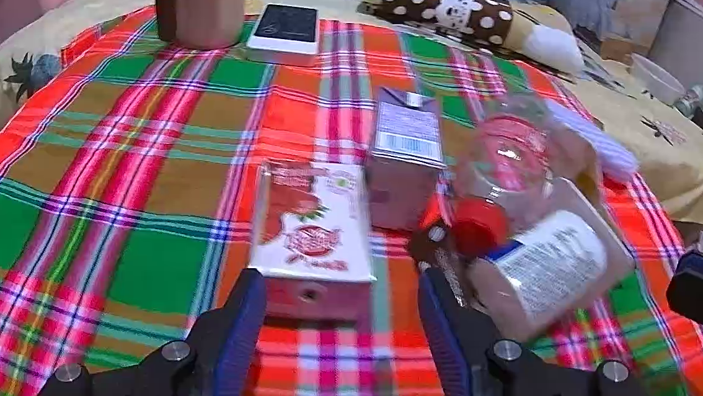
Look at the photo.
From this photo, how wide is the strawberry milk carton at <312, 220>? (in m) 0.049
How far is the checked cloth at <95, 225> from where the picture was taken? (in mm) 177
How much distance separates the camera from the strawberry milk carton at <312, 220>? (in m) 0.169
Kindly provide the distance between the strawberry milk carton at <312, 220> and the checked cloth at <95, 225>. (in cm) 12.3
